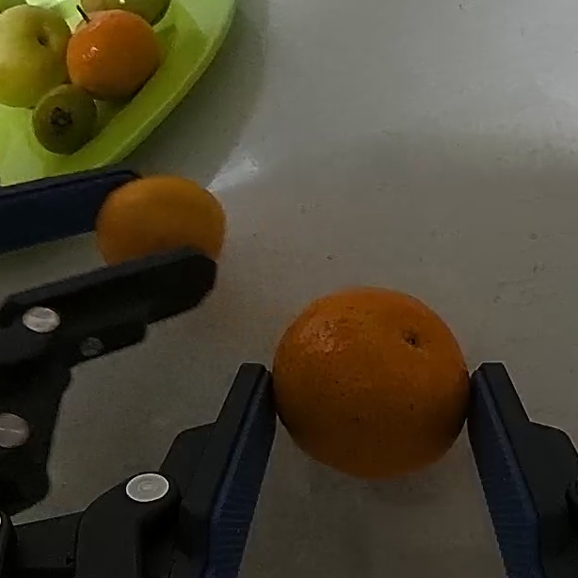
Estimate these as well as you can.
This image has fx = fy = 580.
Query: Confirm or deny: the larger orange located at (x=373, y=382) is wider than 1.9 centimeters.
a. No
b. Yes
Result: b.
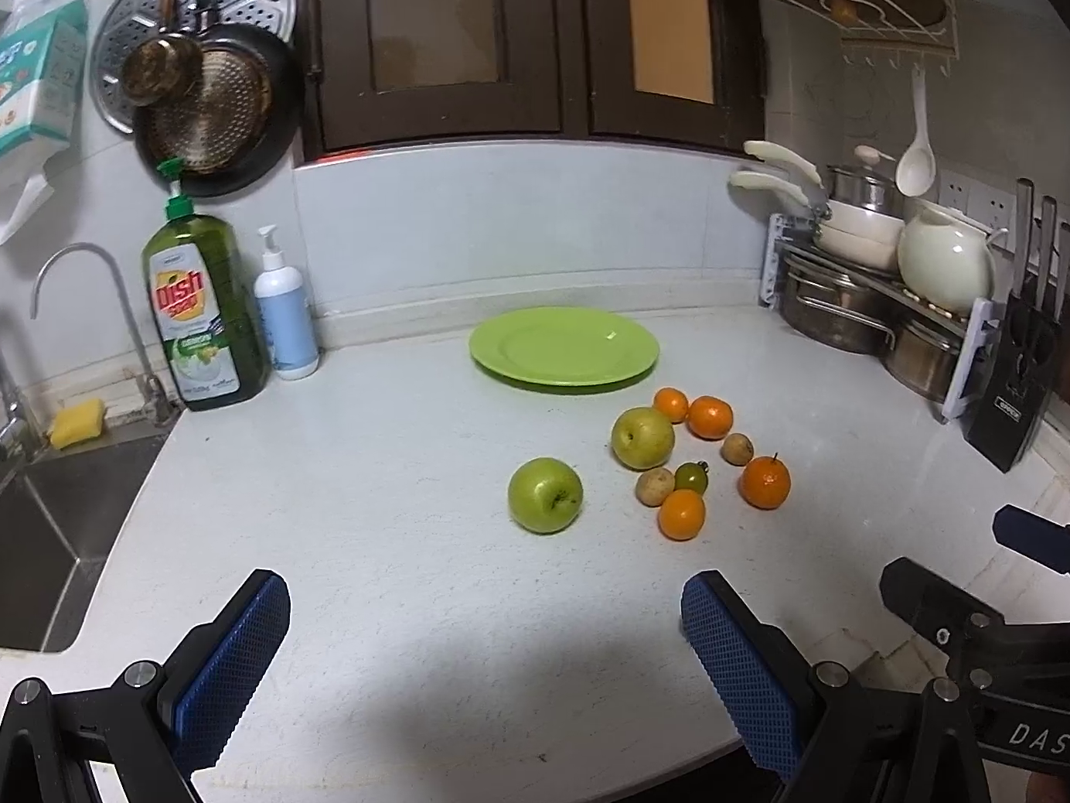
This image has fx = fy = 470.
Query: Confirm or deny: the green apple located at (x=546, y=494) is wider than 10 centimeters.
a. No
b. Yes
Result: a.
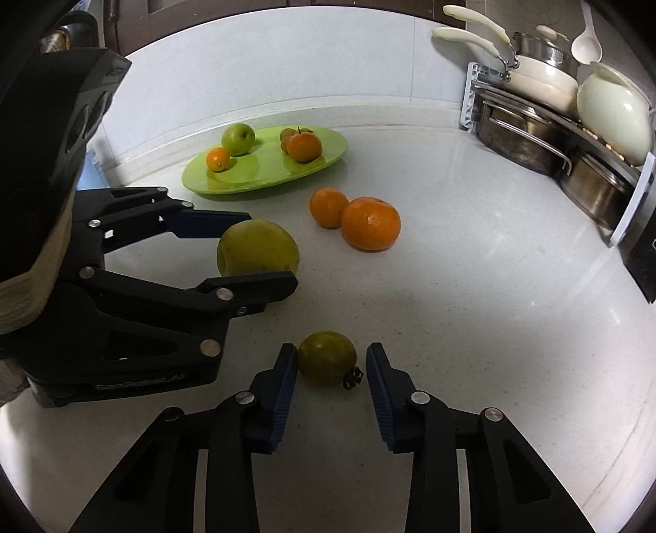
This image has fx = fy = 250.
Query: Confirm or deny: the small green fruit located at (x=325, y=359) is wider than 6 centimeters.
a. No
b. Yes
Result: a.
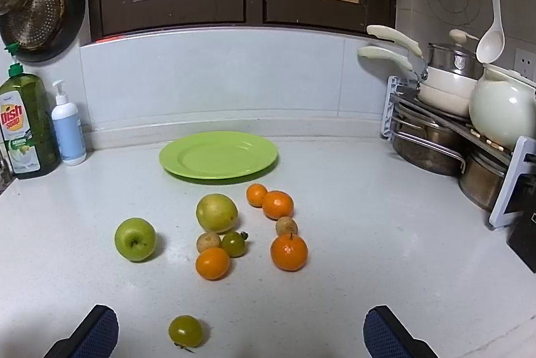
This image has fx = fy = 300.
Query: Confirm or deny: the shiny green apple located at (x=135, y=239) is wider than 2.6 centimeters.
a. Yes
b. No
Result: a.
